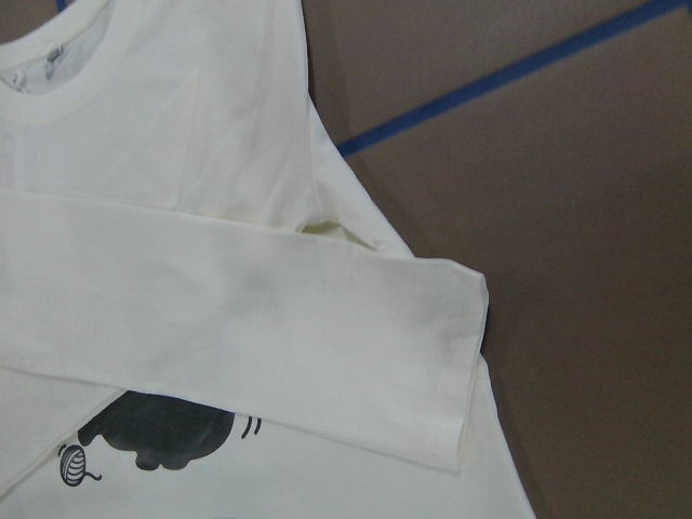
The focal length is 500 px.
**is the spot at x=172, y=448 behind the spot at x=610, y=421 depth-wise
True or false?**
true

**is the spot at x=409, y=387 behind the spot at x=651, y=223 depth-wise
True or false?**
true

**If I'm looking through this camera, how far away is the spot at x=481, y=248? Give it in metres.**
0.283

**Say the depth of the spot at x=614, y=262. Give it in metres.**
0.258

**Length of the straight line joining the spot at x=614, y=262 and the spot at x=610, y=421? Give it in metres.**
0.082

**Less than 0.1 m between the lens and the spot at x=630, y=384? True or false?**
false

